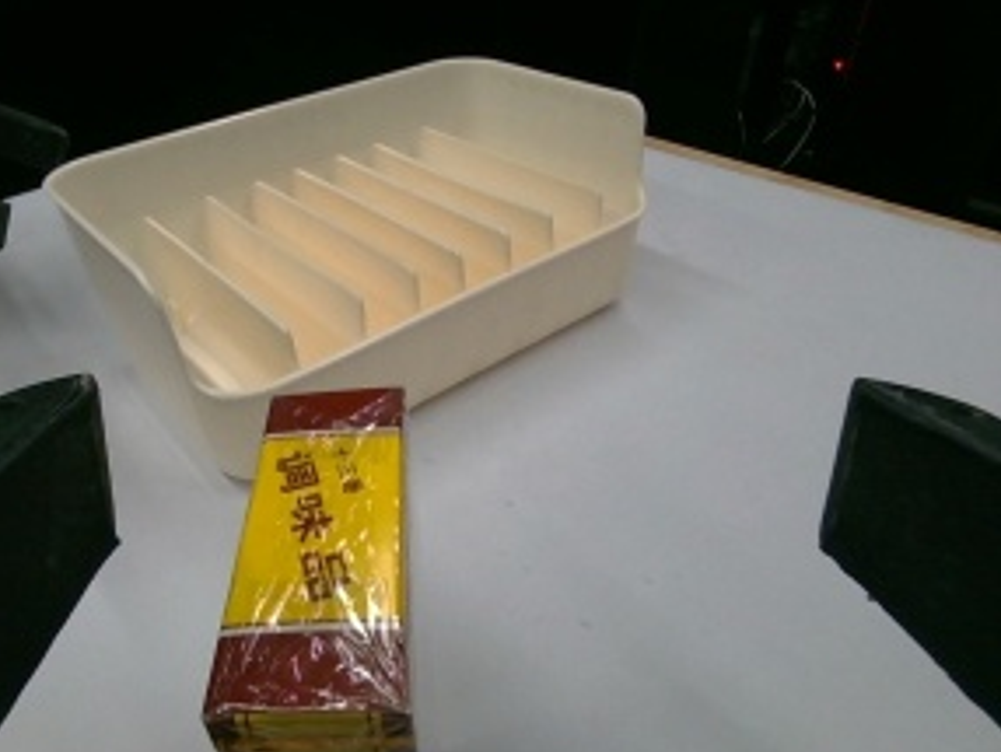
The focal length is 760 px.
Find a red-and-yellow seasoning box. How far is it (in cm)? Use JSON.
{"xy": [309, 715], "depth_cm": 8.3}
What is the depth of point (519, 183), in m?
0.360
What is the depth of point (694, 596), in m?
0.236
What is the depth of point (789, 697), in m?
0.209
